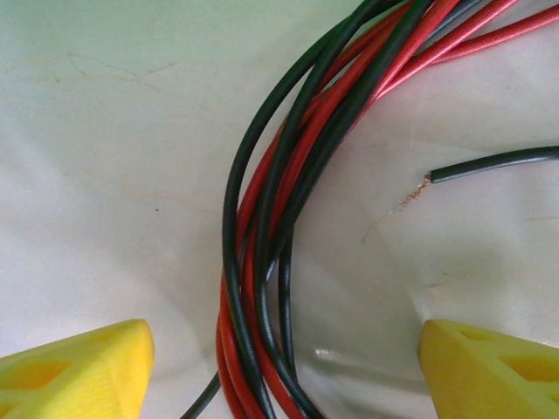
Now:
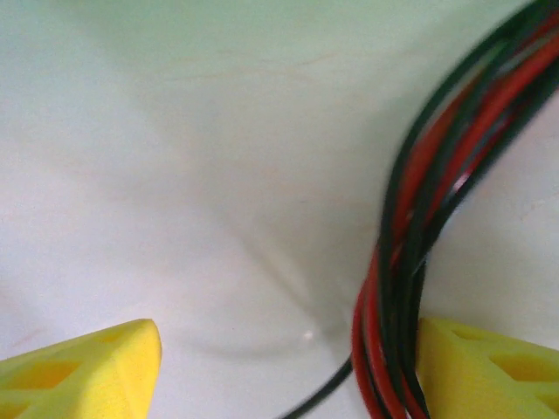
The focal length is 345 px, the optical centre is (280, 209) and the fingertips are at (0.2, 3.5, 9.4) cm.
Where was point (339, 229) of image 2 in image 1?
[198, 240]
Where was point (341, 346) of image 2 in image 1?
[213, 360]
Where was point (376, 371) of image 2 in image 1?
[232, 376]
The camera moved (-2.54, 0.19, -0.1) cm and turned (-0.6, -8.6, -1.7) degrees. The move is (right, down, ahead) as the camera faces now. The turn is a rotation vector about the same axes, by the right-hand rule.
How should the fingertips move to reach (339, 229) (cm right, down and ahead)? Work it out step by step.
Match in image 1: (198, 240)
Lens distortion: small
With the camera's turn undone = (198, 240) rotated by (0.6, 8.6, 1.7) degrees = (250, 234)
Parallax in x = 250 - 339 = -89 px
Pixels from centre = 250 - 280 = -30 px
Depth = (focal length × move right - pixels from centre × move ahead) / parallax = (345 × (-2.54) - (-30) × (-0.1)) / (-89) = (-876.3 - 3) / (-89) = -879.3 / (-89) = 9.9 cm
Right of the camera = (x - centre x) × depth / focal length = (339 - 280) × 9.9 / 345 = 1.7 cm
Down from the camera = (y - centre y) × depth / focal length = (229 - 209) × 9.9 / 345 = 0.6 cm
From the fingertips = (right, down, depth) - fingertips = (1.7, 0.6, 9.9) - (0.2, 3.5, 9.4) = (1.5, -2.9, 0.5) cm
If I closed now, would that point be between the fingertips? no
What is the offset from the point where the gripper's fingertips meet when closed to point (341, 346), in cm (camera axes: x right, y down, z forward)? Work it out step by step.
Match in image 1: (213, 360)
Lens distortion: small
With the camera's turn undone = (213, 360) rotated by (0.6, 8.6, 1.7) degrees = (262, 352)
Parallax in x = 262 - 341 = -79 px
Pixels from centre = 262 - 280 = -18 px
Depth = (focal length × move right - pixels from centre × move ahead) / parallax = (345 × (-2.54) - (-18) × (-0.1)) / (-79) = (-876.3 - 1.8) / (-79) = -878.1 / (-79) = 11.1 cm
Right of the camera = (x - centre x) × depth / focal length = (341 - 280) × 11.1 / 345 = 2.0 cm
Down from the camera = (y - centre y) × depth / focal length = (346 - 209) × 11.1 / 345 = 4.4 cm
From the fingertips = (right, down, depth) - fingertips = (2.0, 4.4, 11.1) - (0.2, 3.5, 9.4) = (1.8, 0.9, 1.7) cm
If I closed now, would that point be between the fingertips? maybe
